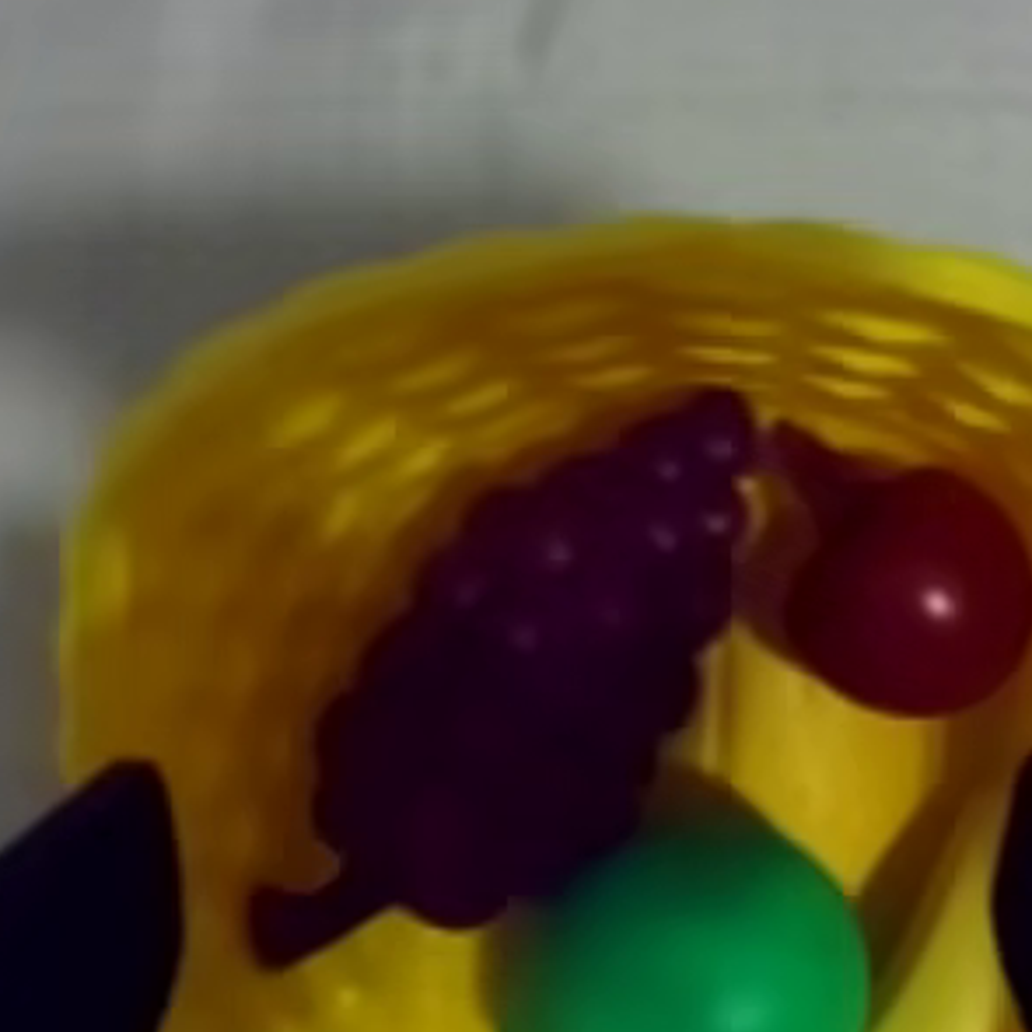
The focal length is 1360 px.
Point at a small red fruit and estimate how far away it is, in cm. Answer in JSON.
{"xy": [911, 589], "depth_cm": 25.0}
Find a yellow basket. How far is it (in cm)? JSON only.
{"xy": [435, 355], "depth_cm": 22.0}
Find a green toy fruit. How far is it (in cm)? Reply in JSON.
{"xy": [683, 960], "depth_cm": 23.6}
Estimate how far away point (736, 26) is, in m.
0.305
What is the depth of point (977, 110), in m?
0.296
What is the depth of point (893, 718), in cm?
26.4
